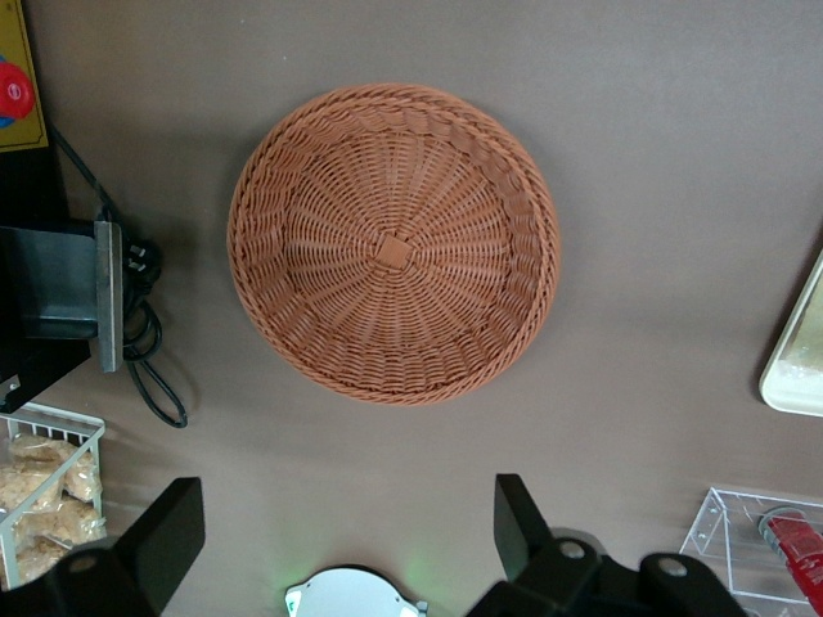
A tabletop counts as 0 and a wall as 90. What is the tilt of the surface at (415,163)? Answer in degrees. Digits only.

2

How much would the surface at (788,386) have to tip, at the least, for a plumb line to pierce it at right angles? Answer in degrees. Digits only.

2

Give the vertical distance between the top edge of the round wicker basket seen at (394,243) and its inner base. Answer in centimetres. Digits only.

4

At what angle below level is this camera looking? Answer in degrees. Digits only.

66

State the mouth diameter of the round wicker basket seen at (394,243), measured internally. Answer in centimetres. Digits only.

27

